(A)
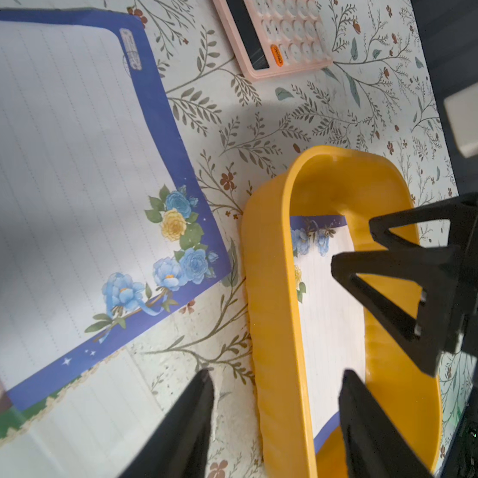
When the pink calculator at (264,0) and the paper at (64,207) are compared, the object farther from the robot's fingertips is the pink calculator.
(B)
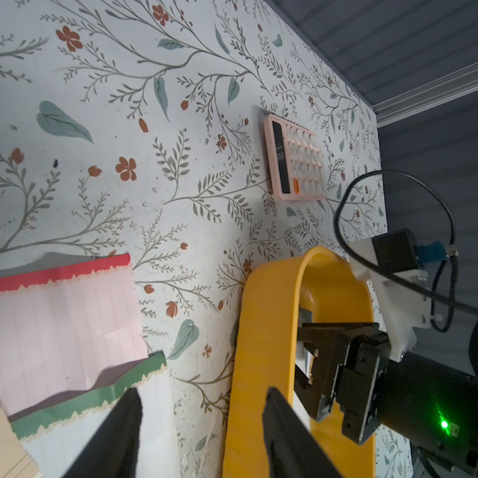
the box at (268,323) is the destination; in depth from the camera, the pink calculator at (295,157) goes closer
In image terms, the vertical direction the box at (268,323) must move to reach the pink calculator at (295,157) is up.
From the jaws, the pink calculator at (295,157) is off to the right as seen in the photo.
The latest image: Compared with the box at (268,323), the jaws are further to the left in the image.
